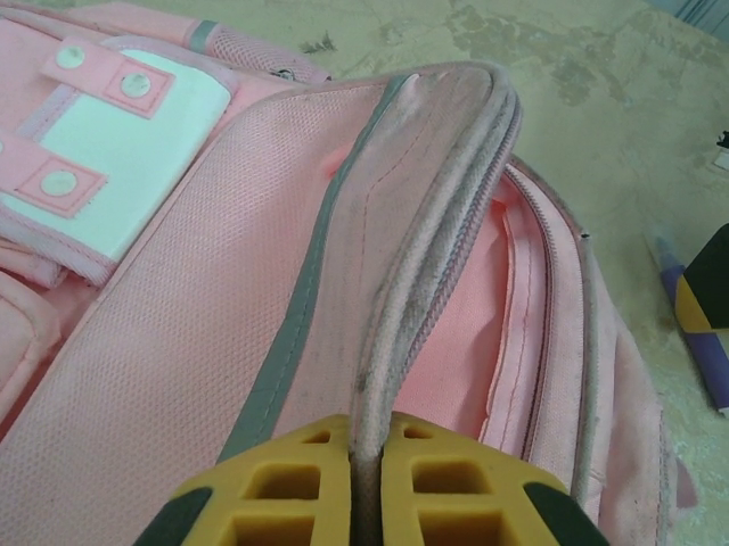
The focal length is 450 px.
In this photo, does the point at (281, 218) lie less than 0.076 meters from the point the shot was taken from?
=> No.
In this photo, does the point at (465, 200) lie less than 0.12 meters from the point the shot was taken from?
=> Yes.
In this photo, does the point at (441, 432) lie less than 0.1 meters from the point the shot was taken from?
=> Yes.
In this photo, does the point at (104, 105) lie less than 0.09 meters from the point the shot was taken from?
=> No.
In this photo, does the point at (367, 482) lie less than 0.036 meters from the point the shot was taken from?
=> No.
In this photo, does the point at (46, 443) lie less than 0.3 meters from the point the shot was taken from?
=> Yes.
